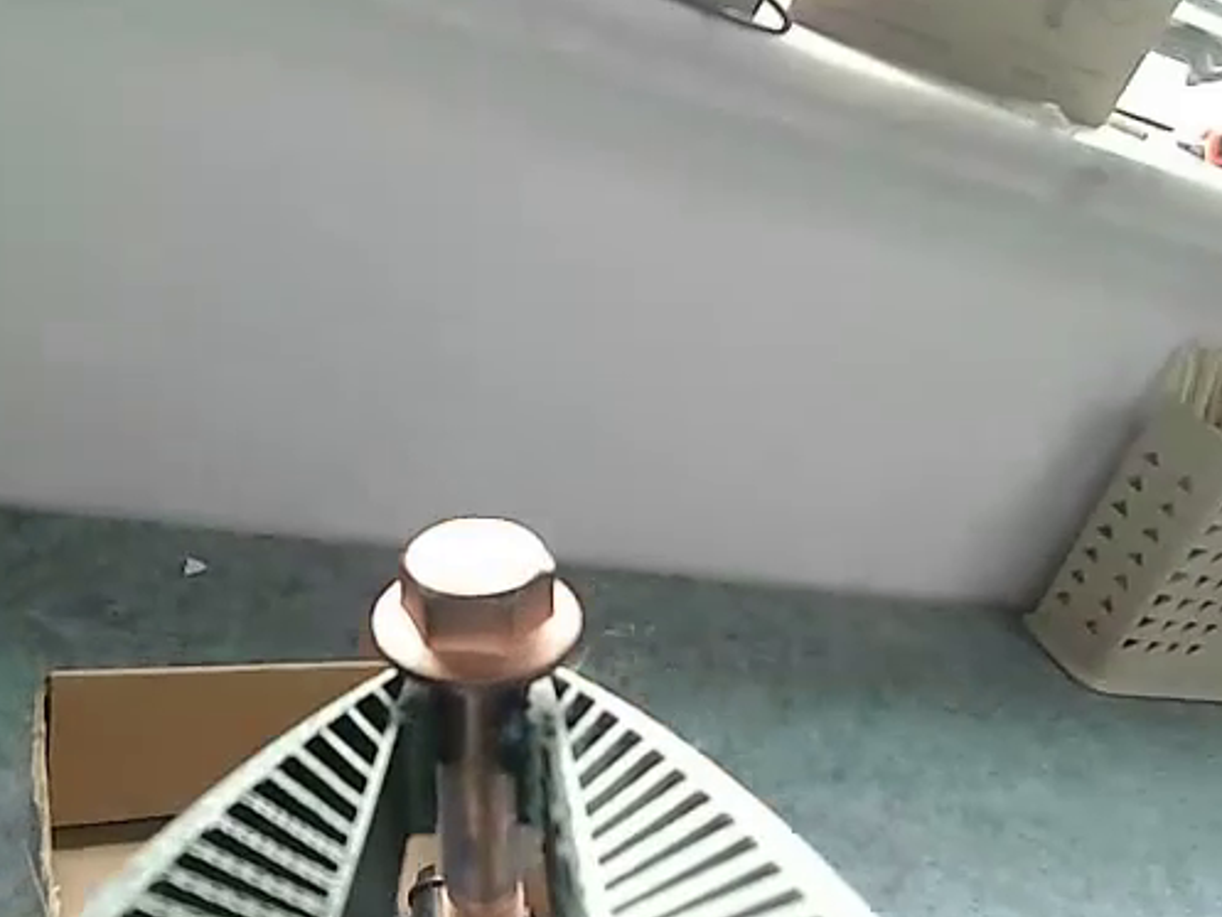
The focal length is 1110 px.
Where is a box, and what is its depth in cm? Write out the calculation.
Position in the image: (1038, 13)
Edge pixels: (815, 27), (1164, 27)
Apparent span = 1164 − 815 = 349 px
Actual span ≈ 16.6 cm
Depth = focal length × actual span / apparent span = 1110 × 16.6 / 349 = 52.8 cm
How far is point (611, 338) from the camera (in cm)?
52.0
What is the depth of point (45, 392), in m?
0.470
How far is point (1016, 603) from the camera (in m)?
0.699
